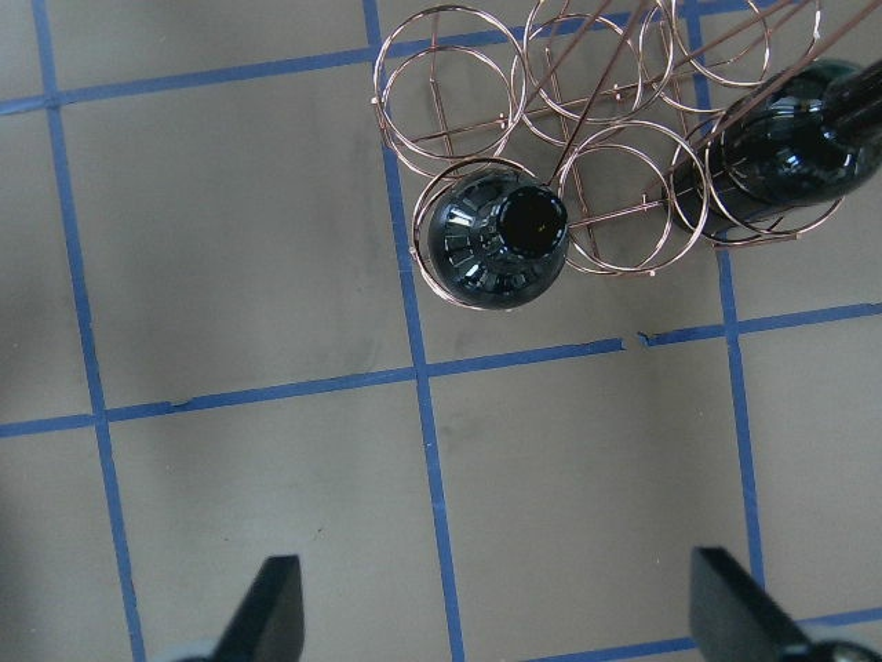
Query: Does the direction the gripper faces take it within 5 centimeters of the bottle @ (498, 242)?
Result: No
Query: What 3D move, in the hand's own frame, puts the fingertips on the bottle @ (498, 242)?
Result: Right 0.7 centimeters / up 8.4 centimeters / forward 8.0 centimeters
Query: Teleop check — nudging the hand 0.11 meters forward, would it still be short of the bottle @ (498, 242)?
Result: No
